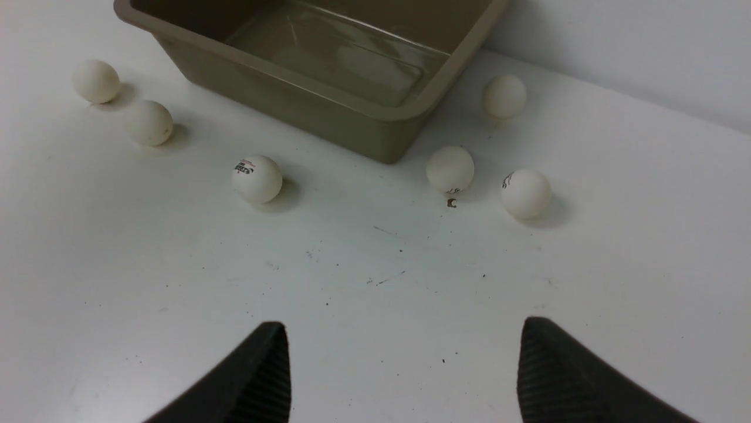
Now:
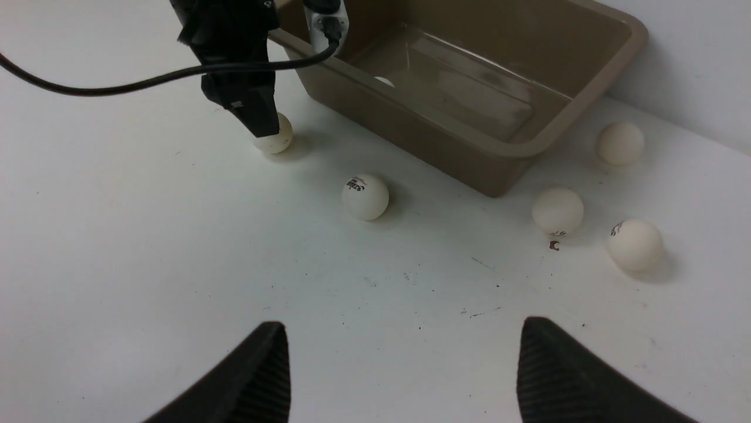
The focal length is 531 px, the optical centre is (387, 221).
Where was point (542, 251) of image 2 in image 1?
[440, 210]
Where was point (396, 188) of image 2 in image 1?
[290, 167]
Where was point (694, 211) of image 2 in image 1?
[578, 153]
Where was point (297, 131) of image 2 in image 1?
[178, 119]
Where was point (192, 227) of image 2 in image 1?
[72, 235]
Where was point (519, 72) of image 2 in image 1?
[403, 35]
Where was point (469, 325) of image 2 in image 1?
[376, 293]
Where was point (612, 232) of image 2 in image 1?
[504, 185]
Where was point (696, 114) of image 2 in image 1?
[573, 60]
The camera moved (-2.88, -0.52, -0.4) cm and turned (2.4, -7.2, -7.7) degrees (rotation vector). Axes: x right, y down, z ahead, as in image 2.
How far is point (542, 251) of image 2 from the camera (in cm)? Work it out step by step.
In image 1: (440, 210)
Lens distortion: small
Without the rotation = (440, 210) rotated by (-2.4, 7.2, 7.7) degrees = (508, 244)
Parallax in x = 508 − 542 = -34 px
Pixels from centre = 508 − 387 = 121 px
Depth = (focal length × move right − pixels from centre × move ahead) ÷ parallax = (531 × (-2.88) − 121 × (-0.4)) ÷ (-34) = (-1529.28 − (-48.4)) ÷ (-34) = -1480.88 ÷ (-34) = 43.6 cm
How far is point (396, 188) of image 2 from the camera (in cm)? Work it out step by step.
In image 1: (290, 167)
Lens distortion: small
Without the rotation = (290, 167) rotated by (-2.4, 7.2, 7.7) degrees = (364, 182)
Parallax in x = 364 − 396 = -32 px
Pixels from centre = 364 − 387 = -23 px
Depth = (focal length × move right − pixels from centre × move ahead) ÷ parallax = (531 × (-2.88) − (-23) × (-0.4)) ÷ (-32) = (-1529.28 − 9.2) ÷ (-32) = -1538.48 ÷ (-32) = 48.1 cm
